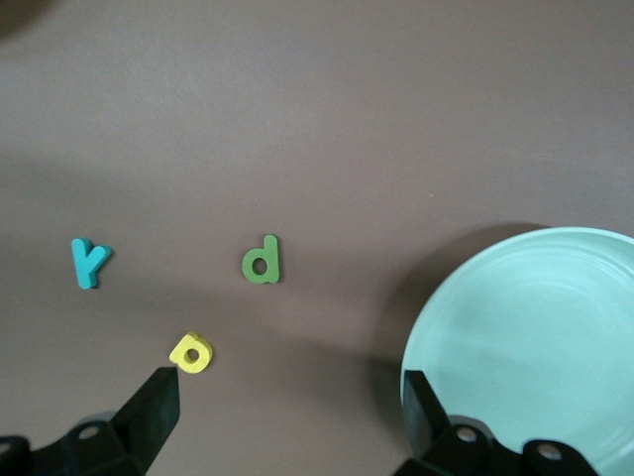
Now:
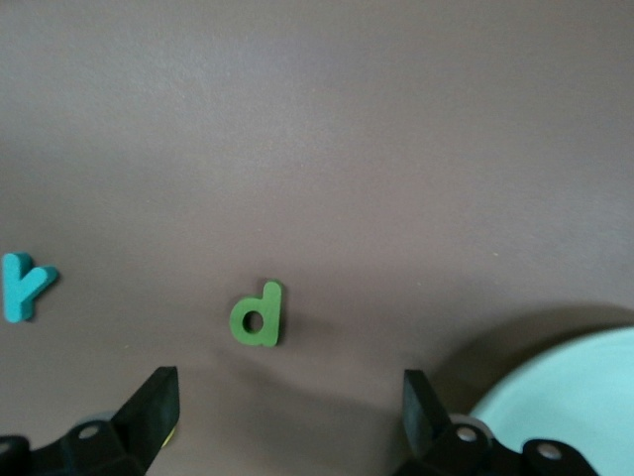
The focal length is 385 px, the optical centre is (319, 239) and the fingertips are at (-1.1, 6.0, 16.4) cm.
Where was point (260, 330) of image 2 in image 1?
[265, 271]
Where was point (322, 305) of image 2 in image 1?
[308, 249]
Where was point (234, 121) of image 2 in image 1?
[226, 120]
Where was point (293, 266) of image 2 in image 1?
[284, 222]
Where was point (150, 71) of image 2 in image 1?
[159, 91]
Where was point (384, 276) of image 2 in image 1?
[351, 221]
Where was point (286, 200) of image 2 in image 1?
[272, 174]
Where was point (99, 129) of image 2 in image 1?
[127, 139]
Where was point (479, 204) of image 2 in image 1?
[415, 159]
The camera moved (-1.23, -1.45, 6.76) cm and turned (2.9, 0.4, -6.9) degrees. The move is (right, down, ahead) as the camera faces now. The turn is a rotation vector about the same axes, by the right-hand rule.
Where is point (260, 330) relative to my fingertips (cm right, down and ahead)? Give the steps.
Same point in image 1: (265, 271)
Lens distortion: small
Without the rotation = (265, 271) rotated by (-2.9, -0.4, 6.9) degrees = (257, 284)
Shift in y = 284 - 330 = -46 px
Pixels from centre = 284 - 239 = 45 px
Depth = (focal length * move down - pixels from centre * move ahead) / shift = (385 * (-1.45) - 45 * 6.76) / (-46) = (-558.25 - 304.2) / (-46) = -862.45 / (-46) = 18.7 cm
Right of the camera = (x - centre x) * depth / focal length = (260 - 319) * 18.7 / 385 = -2.9 cm
Down from the camera = (y - centre y) * depth / focal length = (330 - 239) * 18.7 / 385 = 4.4 cm
From the fingertips = (right, down, depth) - fingertips = (-2.9, 4.4, 18.7) - (-1.1, 6.0, 16.4) = (-1.8, -1.6, 2.3) cm
Between the fingers? no
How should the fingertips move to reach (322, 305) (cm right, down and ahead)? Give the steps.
Same point in image 1: (308, 249)
Lens distortion: small
Without the rotation = (308, 249) rotated by (-2.9, -0.4, 6.9) degrees = (303, 267)
Shift in y = 267 - 305 = -38 px
Pixels from centre = 267 - 239 = 28 px
Depth = (focal length * move down - pixels from centre * move ahead) / shift = (385 * (-1.45) - 28 * 6.76) / (-38) = (-558.25 - 189.28) / (-38) = -747.53 / (-38) = 19.7 cm
Right of the camera = (x - centre x) * depth / focal length = (322 - 319) * 19.7 / 385 = 0.2 cm
Down from the camera = (y - centre y) * depth / focal length = (305 - 239) * 19.7 / 385 = 3.4 cm
From the fingertips = (right, down, depth) - fingertips = (0.2, 3.4, 19.7) - (-1.1, 6.0, 16.4) = (1.3, -2.6, 3.3) cm
Between the fingers? no
